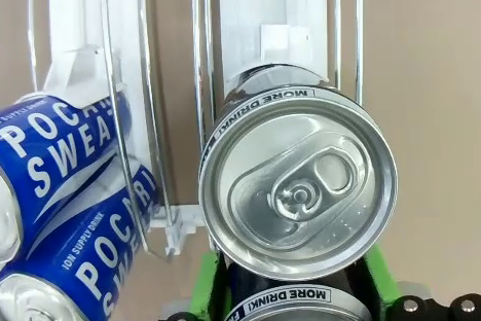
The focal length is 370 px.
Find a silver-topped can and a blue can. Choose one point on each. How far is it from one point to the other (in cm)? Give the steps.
Silver-topped can: at (297, 191), depth: about 10.1 cm
Blue can: at (19, 163), depth: about 10.6 cm
Difference across the image: about 9.6 cm
Depth difference = 10.6 - 10.1 = 0.5 cm
Straight-line distance = sqrt(difference across the image^2 + depth difference^2) = sqrt(9.6^2 + 0.5^2) = 9.6 cm
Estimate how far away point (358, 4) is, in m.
0.218
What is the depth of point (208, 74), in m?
0.224
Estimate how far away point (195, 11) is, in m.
0.210
